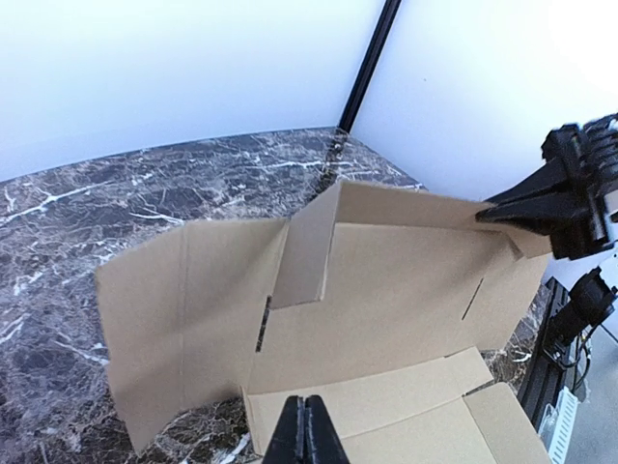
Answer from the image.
Question: In this picture, how far from the camera is pixel (285, 83)?
Answer: approx. 72.1 cm

Question: Who's farther from the camera here, pixel (207, 165) or pixel (155, 327)?
Answer: pixel (207, 165)

Question: Is pixel (517, 235) less than 10 cm away from where the picture was taken?
Answer: no

Question: Check which of pixel (265, 60) and pixel (141, 324) is farther from the camera.
Answer: pixel (265, 60)

